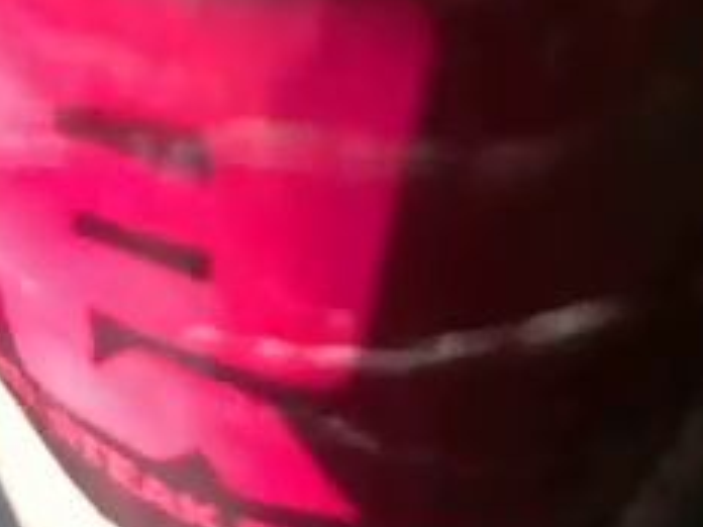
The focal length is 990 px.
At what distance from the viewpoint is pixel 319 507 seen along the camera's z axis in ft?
0.201

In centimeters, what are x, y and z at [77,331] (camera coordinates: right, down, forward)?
(-1.5, 0.4, 5.4)

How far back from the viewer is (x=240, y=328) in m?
0.050

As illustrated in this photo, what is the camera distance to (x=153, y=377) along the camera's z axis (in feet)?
0.178

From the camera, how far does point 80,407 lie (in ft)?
0.195

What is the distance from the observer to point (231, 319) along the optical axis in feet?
0.164

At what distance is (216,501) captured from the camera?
6.2cm

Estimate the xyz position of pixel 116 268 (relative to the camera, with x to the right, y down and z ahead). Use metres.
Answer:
(-0.012, 0.000, 0.049)

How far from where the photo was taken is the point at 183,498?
0.205ft

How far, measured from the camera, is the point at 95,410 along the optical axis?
59mm

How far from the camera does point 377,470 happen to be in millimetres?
59

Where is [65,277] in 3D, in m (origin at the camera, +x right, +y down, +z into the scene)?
(-0.015, 0.001, 0.051)
